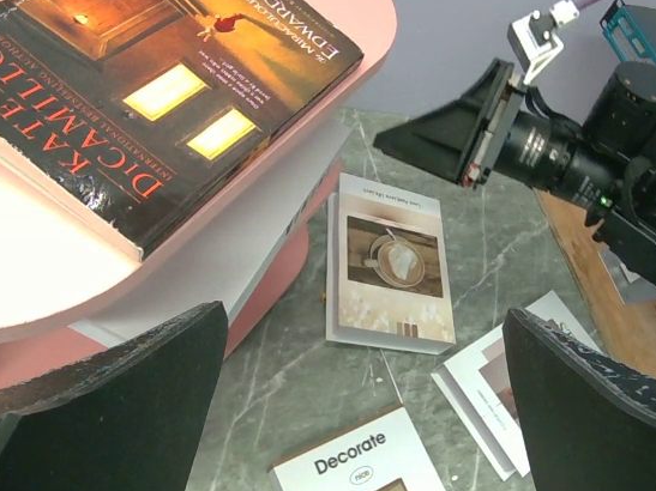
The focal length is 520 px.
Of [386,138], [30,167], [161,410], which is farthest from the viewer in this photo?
[386,138]

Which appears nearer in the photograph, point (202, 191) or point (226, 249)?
point (202, 191)

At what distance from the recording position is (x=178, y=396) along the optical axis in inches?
4.72

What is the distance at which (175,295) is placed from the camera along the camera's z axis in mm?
374

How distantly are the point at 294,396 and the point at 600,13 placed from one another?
685 mm

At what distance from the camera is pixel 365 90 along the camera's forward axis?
0.821 meters

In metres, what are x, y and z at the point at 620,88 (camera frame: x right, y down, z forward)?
(0.204, -0.110, 0.341)

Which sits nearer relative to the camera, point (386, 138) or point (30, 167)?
point (30, 167)

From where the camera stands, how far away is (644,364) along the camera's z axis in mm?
714

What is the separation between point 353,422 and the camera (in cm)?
59.3

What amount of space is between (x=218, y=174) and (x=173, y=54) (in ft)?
0.247

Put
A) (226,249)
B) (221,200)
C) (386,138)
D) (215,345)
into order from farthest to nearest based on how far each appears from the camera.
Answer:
(386,138) → (226,249) → (221,200) → (215,345)

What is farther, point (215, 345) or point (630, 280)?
point (630, 280)

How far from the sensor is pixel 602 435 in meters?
0.078

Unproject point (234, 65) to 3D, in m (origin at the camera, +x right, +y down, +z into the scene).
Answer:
(-0.051, -0.101, 0.298)

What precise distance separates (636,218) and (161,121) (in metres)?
0.330

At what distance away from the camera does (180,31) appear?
11.60 inches

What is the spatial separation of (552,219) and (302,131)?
639 mm

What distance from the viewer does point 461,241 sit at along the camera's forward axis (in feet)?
2.510

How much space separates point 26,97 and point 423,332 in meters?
0.475

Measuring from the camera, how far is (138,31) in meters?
0.284

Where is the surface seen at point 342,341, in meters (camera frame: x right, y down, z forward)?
(0.019, 0.115, 0.615)

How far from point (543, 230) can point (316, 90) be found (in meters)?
0.626
